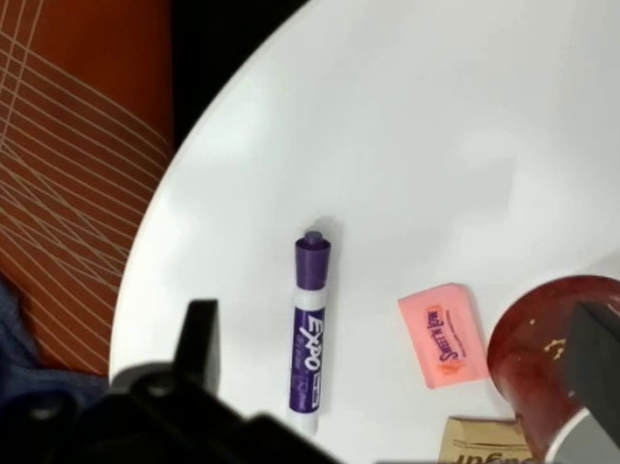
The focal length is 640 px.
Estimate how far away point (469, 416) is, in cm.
37.1
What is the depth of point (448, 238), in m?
0.326
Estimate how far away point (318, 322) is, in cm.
33.5
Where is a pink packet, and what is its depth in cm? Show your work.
Pixel: (444, 335)
Endpoints: (414, 347), (478, 327)
Span in the image = √((478 - 414)² + (347 - 327)²) = 67 px
Actual span ≈ 3.6 cm
Depth = focal length × actual span / span in the image = 640 × 3.6 / 67 = 34.4 cm
